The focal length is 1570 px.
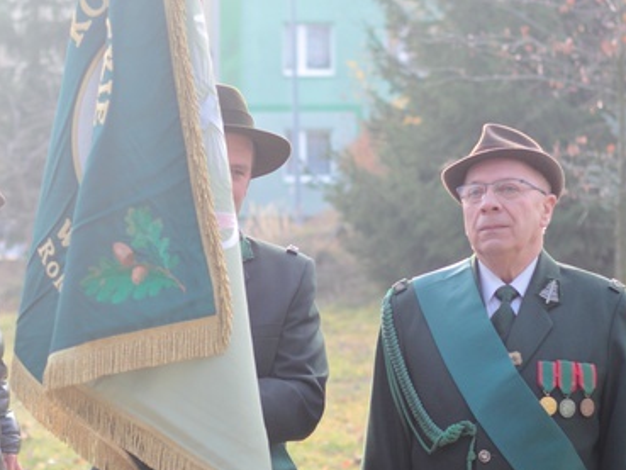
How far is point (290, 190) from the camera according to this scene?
142 ft

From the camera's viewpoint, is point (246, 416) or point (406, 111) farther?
point (406, 111)

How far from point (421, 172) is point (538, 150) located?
2161 centimetres

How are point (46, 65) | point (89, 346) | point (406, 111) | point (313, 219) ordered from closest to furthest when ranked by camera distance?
point (89, 346) < point (406, 111) < point (313, 219) < point (46, 65)

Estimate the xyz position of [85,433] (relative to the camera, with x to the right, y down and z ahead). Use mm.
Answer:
(-585, 511, 4001)

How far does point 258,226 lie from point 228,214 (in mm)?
26153

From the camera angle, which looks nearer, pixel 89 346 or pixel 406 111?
pixel 89 346

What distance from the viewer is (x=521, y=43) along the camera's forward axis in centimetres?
2367

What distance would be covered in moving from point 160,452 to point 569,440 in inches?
43.5

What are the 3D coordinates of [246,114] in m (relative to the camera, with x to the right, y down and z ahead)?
(-0.19, -0.35, 4.51)

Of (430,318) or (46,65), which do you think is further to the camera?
(46,65)

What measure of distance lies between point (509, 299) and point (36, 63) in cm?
3825

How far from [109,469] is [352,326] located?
2194 centimetres

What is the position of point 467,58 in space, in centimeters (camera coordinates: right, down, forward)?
(249, -286, 2582)

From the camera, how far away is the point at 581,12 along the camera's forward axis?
2468cm

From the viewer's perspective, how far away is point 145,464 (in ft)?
13.3

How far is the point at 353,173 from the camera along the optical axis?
26936 mm

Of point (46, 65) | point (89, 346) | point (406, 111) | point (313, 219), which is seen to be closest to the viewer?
point (89, 346)

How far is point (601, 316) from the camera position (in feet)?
14.2

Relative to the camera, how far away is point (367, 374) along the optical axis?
2050cm

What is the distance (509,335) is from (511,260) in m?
0.21

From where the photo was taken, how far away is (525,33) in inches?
958

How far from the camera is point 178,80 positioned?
402 centimetres
